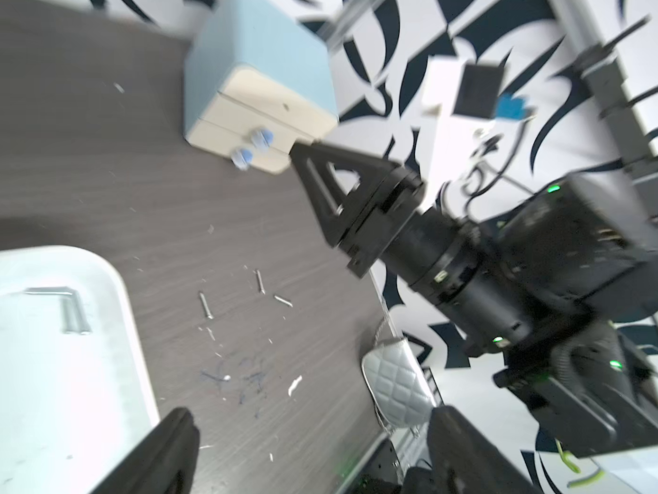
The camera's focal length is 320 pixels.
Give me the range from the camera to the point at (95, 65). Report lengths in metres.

0.390 m.

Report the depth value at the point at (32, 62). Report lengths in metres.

0.336 m.

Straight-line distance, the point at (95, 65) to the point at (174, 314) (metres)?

0.322 m.

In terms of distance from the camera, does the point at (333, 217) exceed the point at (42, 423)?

No.

